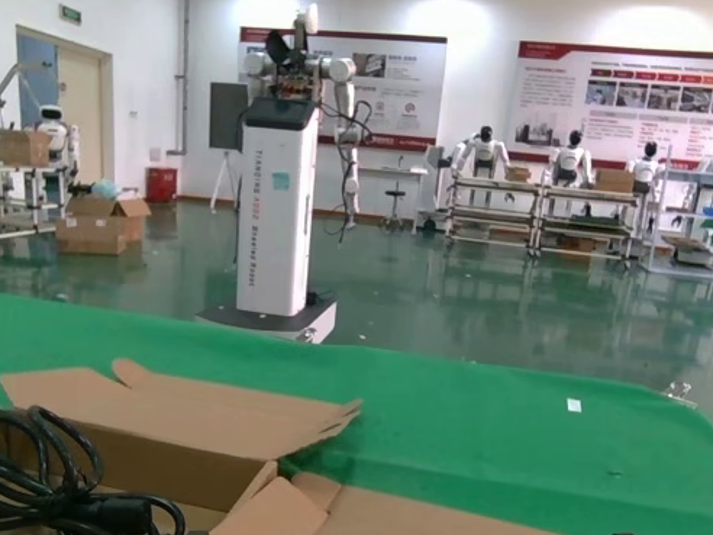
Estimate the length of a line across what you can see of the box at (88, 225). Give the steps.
Actual size: about 69.7 cm
Edges: (58, 224), (142, 227)
Size in pixels = sqrt((142 - 58)^2 + (227 - 224)^2) = 84 px
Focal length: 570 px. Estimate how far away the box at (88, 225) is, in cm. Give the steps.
Depth = focal length * actual size / size in pixels = 570 * 69.7 / 84 = 473.0 cm
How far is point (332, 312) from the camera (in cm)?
292.9
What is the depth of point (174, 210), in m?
6.772
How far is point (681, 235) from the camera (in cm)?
567.3
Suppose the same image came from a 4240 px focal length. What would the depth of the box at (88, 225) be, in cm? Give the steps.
Depth = focal length * actual size / size in pixels = 4240 * 69.7 / 84 = 3518.2 cm
